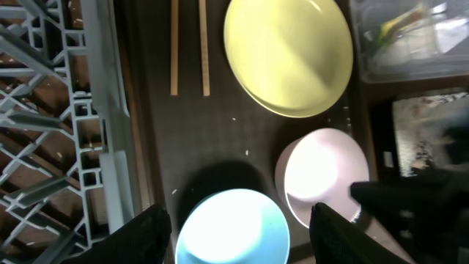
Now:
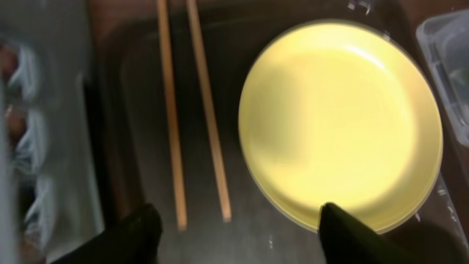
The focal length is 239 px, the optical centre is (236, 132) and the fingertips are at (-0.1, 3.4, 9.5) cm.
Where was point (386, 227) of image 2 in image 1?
[308, 116]
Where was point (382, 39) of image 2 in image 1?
out of view
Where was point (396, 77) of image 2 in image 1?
[329, 20]
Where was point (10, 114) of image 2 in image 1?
out of view
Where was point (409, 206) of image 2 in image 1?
[323, 107]
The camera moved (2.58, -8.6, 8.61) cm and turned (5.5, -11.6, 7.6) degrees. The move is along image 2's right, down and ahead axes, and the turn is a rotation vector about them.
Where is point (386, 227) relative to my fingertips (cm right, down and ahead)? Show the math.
Same point in image 1: (308, 116)
Lens distortion: small
Corrected for the turn = (308, 116) rotated by (-5.5, 11.6, -7.6) degrees = (363, 125)
Parallax in y = 125 - 227 = -102 px
Pixels from centre = 125 - 132 = -7 px
Depth = (focal length * move down - pixels from centre * move ahead) / parallax = (239 * (-8.6) - (-7) * 8.61) / (-102) = (-2055.4 - (-60.27)) / (-102) = -1995.13 / (-102) = 19.6 cm
Right of the camera ~ 12.5 cm
Down from the camera ~ 7.9 cm
From the fingertips = (right, down, depth) - fingertips = (12.5, 7.9, 19.6) - (-0.1, 3.4, 9.5) = (12.6, 4.5, 10.1) cm
Between the fingers? no
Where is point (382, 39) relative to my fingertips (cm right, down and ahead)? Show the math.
Same point in image 1: out of view, so can't triangulate
Depth ~ 22.4 cm
Right of the camera ~ 13.9 cm
Down from the camera ~ -8.8 cm
From the fingertips = (right, down, depth) - fingertips = (13.9, -8.8, 22.4) - (-0.1, 3.4, 9.5) = (14.0, -12.2, 12.9) cm
Between the fingers? no
